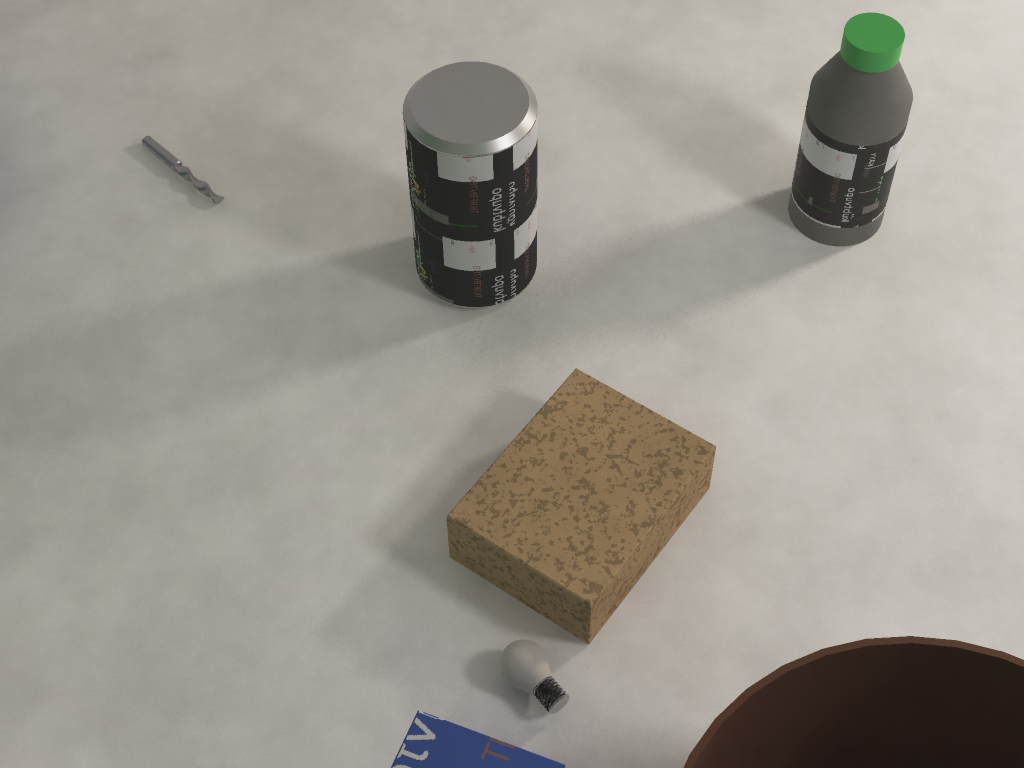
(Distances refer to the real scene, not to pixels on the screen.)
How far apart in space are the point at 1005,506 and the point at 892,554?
0.212 ft

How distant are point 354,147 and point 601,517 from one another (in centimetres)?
31.1

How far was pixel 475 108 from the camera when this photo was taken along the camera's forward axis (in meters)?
0.783

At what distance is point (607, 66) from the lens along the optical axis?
38.54 inches

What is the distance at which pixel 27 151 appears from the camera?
3.084 feet

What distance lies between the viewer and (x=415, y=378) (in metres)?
0.838

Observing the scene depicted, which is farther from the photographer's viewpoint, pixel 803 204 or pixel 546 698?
pixel 803 204

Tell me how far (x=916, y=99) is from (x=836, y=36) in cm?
6.9

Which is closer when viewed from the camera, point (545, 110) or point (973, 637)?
point (973, 637)

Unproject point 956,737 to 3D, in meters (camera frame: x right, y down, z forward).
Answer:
(0.183, 0.146, 0.665)

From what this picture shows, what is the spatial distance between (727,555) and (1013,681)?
18.1 cm

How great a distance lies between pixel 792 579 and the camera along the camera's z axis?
2.506ft

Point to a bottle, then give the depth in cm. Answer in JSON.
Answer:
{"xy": [852, 135], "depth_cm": 82.3}

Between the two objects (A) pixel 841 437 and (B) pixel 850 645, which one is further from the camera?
(A) pixel 841 437

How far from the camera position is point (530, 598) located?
74.8 centimetres

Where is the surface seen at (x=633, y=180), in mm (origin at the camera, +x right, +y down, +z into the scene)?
(69, -116, 921)

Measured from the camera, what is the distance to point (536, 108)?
0.788 m

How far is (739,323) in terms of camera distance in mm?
858

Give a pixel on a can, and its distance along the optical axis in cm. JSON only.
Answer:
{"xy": [473, 182], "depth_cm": 78.4}
